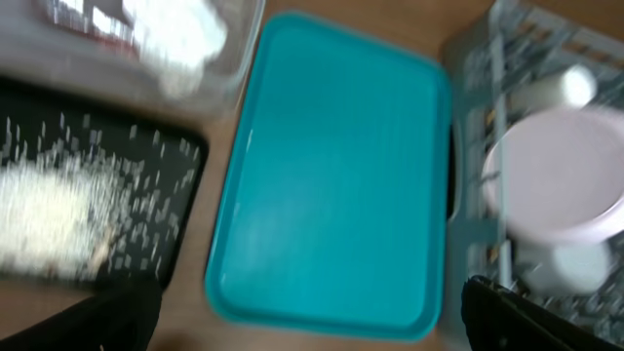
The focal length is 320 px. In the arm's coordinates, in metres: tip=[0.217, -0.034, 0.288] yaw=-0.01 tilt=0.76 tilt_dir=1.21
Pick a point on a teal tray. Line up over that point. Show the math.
Teal tray: pixel (326, 262)
Going straight down, the gripper lands at: (231, 264)
Gap right in the image: about 0.115 m
Gap up in the image: about 0.003 m
Image right, in the arm's axes = (cos(yaw), sin(yaw)) = (cos(-0.01), sin(-0.01)) = (1.000, -0.010)
Image up, in the arm's axes = (-sin(yaw), cos(yaw)) = (0.010, 1.000)
Move = gap right * image right + gap up * image up = 0.115 * (1.000, -0.010) + 0.003 * (0.010, 1.000) = (0.115, 0.002) m
Goal = tip + move = (0.217, -0.034) + (0.115, 0.002) = (0.332, -0.032) m
Length of the move = sqrt(0.115^2 + 0.002^2) = 0.115 m
Lined up to begin with (within 0.02 m)? 0.115 >= 0.02, so no
